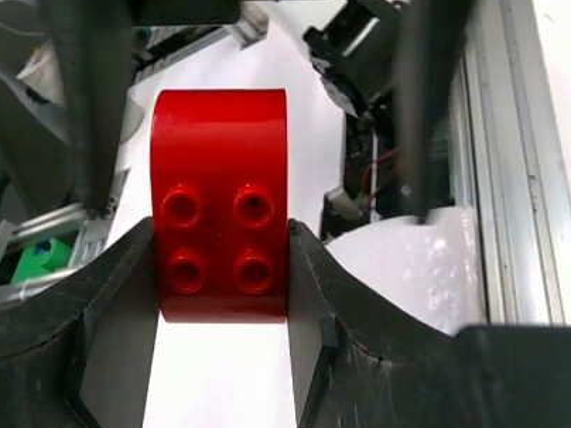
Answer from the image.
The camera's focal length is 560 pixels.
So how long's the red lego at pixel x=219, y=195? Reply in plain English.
It's about 2.2 in long.
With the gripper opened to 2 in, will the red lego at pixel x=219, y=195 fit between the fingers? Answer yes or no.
yes
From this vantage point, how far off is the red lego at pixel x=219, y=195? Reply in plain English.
Depth: 5.0 in.
